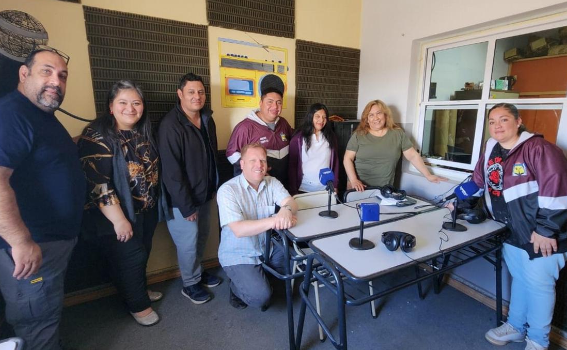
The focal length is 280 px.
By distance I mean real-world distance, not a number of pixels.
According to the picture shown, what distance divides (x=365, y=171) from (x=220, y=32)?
1.78 m

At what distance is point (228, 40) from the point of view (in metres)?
2.50

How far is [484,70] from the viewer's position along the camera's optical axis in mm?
2288

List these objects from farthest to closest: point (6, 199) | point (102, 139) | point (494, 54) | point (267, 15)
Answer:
point (267, 15)
point (494, 54)
point (102, 139)
point (6, 199)

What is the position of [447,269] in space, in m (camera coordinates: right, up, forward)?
(0.88, -0.50, 1.52)

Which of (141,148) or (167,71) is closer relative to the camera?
(141,148)

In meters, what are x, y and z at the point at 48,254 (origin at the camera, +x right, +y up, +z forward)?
(-1.16, -0.39, 1.44)

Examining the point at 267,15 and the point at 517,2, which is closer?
the point at 517,2

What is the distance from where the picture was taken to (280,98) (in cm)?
239

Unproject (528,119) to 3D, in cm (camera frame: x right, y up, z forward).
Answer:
(183, 41, 210)

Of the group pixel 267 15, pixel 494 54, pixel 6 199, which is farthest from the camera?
pixel 267 15

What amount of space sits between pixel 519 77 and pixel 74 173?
307 cm

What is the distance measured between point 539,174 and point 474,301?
1309mm

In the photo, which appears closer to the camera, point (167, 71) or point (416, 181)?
point (167, 71)

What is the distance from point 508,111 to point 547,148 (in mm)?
276

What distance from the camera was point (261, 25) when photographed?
263 centimetres

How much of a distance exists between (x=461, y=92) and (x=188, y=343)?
9.59 feet

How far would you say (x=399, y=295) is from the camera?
7.87 feet

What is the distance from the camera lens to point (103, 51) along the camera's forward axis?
2076mm

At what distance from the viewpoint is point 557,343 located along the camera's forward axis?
190 cm

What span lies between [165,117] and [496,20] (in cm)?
253

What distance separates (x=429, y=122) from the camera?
276 centimetres

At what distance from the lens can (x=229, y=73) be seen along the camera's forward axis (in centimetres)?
256
